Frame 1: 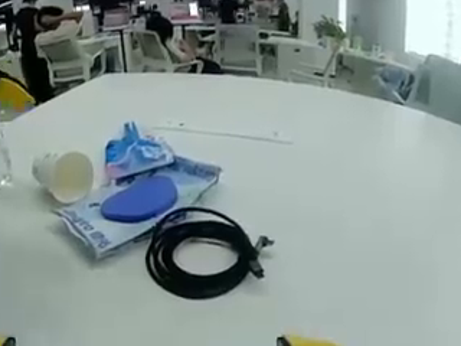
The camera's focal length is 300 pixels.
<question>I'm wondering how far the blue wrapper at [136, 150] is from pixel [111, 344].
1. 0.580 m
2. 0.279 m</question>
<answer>2.</answer>
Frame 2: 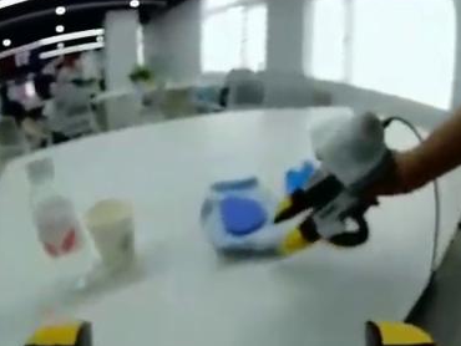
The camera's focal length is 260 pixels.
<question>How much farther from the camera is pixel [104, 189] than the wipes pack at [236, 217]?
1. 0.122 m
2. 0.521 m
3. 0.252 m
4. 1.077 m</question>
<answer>1.</answer>
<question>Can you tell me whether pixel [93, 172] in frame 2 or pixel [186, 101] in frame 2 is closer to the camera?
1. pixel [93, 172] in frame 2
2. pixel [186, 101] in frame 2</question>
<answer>1.</answer>
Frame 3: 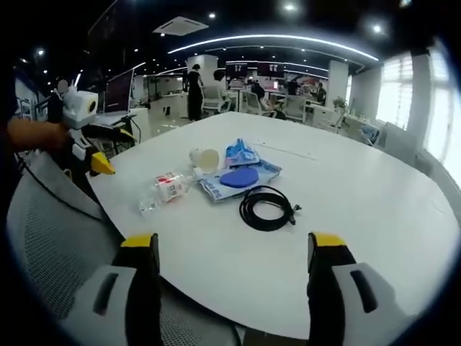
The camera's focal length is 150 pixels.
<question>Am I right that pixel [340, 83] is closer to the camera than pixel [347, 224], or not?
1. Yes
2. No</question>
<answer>2.</answer>
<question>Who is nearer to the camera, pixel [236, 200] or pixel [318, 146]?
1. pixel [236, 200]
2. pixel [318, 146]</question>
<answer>1.</answer>
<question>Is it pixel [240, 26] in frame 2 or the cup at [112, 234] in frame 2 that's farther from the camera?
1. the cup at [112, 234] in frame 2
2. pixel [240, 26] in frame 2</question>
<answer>2.</answer>
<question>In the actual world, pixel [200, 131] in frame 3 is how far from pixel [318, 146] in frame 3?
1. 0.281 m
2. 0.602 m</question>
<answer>2.</answer>
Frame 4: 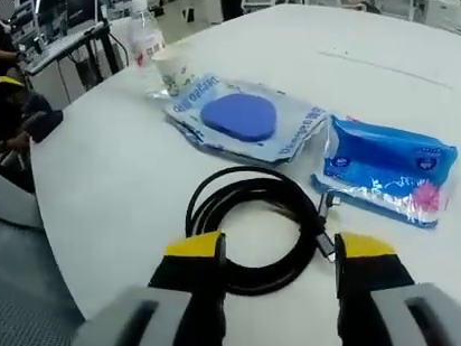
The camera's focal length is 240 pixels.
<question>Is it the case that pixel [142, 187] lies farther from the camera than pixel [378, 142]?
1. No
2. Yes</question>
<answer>2.</answer>
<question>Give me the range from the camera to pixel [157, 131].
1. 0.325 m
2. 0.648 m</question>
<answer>1.</answer>
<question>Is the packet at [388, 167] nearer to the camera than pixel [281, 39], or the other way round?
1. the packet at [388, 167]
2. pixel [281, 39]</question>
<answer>1.</answer>
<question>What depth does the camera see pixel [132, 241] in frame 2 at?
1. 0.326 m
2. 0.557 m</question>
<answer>1.</answer>
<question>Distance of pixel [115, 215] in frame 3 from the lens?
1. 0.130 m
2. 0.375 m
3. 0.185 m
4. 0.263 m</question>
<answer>4.</answer>
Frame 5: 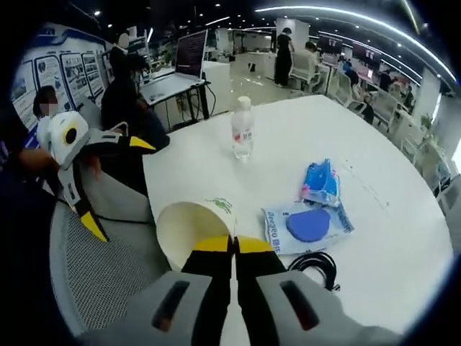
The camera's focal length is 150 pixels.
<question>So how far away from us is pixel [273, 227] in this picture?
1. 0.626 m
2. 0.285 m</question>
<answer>2.</answer>
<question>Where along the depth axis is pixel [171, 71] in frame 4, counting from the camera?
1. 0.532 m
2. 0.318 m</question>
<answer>2.</answer>
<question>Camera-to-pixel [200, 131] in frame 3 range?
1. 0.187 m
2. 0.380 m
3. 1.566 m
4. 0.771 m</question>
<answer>4.</answer>
